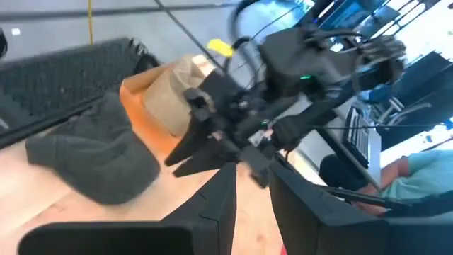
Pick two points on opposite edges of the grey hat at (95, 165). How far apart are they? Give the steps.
Real size ≈ 17.6 cm
Endpoints: (69, 121), (118, 203)
Size in pixels = √((118 − 69)² + (203 − 121)²) = 96 px
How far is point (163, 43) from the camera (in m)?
2.232
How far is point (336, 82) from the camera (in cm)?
31.2
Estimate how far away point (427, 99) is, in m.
3.684
